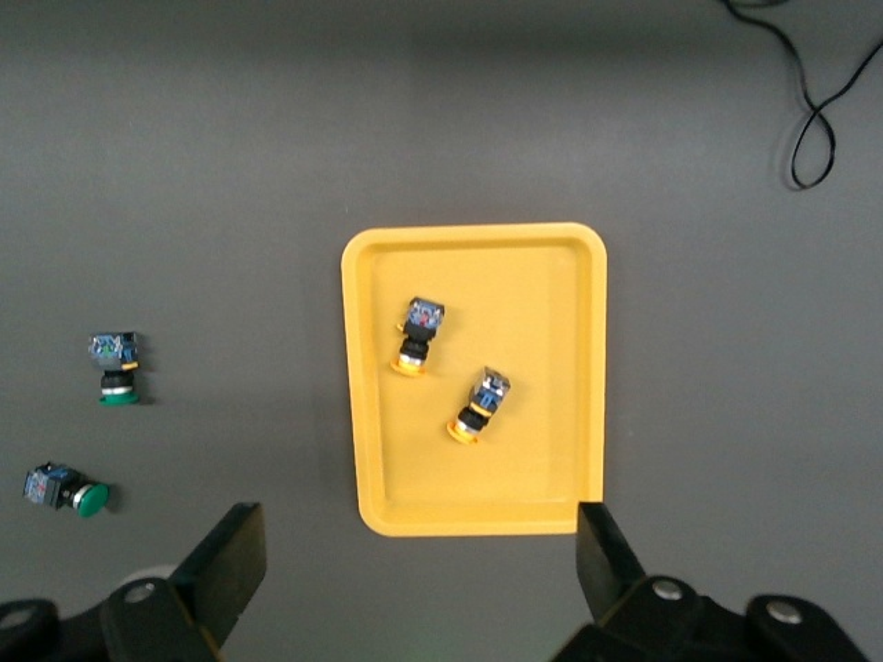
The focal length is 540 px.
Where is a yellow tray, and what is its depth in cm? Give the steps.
Location: (476, 239)
Edges: (473, 224), (478, 535)
Span in the image = √((478 − 473)² + (535 − 224)²) = 311 px
Real span ≈ 33.7 cm
Depth = focal length × real span ÷ span in the image = 540 × 33.7 ÷ 311 = 58.5 cm
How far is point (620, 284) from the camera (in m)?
0.559
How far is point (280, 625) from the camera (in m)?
0.647
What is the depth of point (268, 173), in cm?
55.4
